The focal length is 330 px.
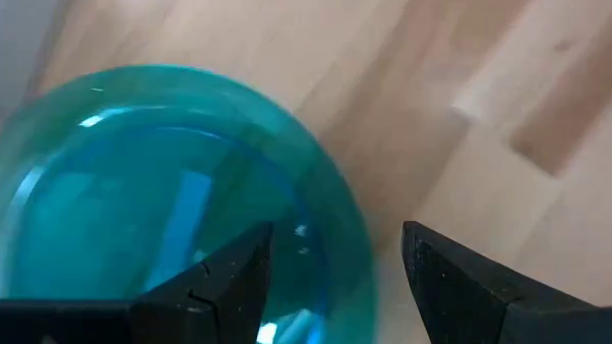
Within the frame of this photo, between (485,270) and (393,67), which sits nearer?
(485,270)

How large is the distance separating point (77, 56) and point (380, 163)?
0.442 ft

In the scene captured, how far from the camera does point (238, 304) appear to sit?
0.068 metres

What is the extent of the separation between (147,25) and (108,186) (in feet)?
0.226

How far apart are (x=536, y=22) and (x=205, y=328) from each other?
155mm

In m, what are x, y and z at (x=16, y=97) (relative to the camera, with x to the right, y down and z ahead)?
(-0.123, -0.032, 0.142)

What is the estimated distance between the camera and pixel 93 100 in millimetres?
132

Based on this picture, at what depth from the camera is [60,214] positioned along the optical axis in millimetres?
132

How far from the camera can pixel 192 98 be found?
0.131 m

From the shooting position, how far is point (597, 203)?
123mm

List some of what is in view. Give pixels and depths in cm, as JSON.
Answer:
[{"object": "teal plate", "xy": [159, 206], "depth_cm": 13.0}]

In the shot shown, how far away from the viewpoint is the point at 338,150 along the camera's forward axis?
0.131 meters

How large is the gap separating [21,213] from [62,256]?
0.078ft

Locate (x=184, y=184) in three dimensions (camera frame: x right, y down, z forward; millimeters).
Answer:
(-47, 5, 129)

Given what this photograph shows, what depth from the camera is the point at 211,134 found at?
0.425ft

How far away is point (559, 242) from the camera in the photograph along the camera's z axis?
124 millimetres
